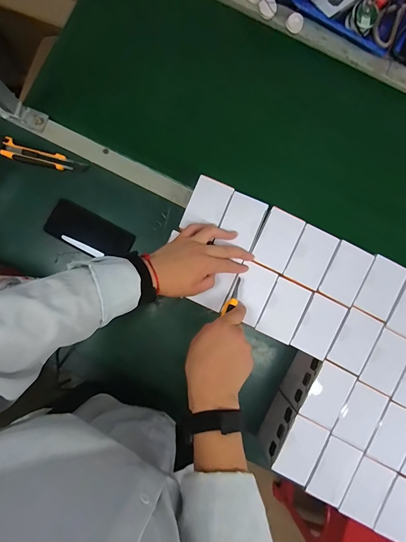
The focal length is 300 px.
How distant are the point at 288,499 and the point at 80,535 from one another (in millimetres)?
1307

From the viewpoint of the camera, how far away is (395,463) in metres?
0.486

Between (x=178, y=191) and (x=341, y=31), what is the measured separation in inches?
18.78

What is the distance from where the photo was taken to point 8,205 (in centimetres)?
62.4

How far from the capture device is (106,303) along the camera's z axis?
1.195 ft

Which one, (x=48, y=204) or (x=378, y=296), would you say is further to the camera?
(x=48, y=204)

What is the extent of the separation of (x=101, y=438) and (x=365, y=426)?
0.418 meters

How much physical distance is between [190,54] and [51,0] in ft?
3.137

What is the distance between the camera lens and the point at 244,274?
490 millimetres

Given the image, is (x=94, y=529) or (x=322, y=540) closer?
(x=94, y=529)

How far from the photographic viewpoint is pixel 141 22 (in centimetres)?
69.1

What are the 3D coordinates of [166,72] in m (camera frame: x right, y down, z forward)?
(-0.097, -0.519, 0.777)

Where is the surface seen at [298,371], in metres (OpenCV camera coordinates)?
(0.176, 0.184, 0.546)

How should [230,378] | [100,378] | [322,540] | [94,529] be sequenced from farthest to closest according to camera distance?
[322,540], [100,378], [230,378], [94,529]

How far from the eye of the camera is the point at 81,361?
597 millimetres

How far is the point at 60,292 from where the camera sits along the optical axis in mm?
338

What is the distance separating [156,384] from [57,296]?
0.322 metres

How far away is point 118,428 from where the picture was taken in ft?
1.413

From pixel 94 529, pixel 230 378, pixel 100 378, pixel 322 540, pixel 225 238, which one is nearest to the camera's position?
pixel 94 529

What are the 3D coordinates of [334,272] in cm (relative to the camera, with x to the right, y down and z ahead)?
(22.0, 0.2, 49.7)

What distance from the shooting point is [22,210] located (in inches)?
24.34

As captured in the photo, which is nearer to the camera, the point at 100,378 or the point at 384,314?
the point at 384,314

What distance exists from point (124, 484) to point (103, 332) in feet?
1.118
